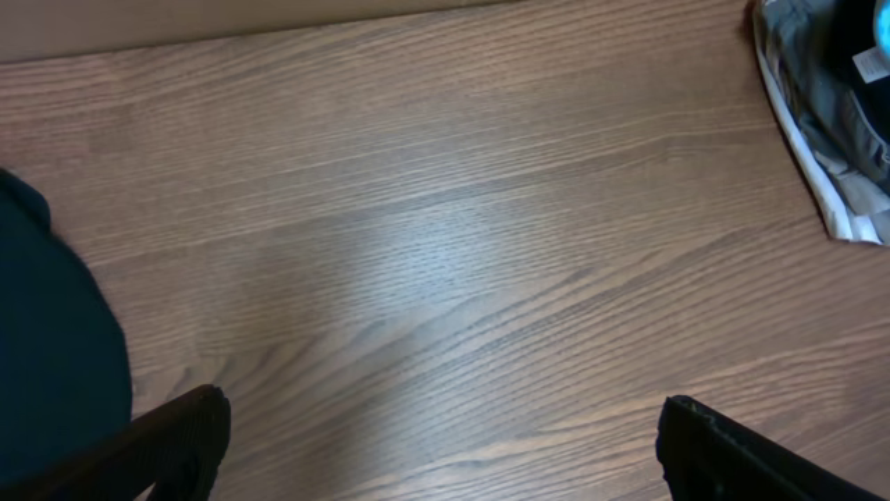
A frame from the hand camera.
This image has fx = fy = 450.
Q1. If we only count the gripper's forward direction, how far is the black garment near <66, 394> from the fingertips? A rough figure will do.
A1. roughly 17 centimetres

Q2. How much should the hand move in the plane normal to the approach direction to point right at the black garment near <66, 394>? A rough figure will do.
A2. 27 centimetres left, 16 centimetres down

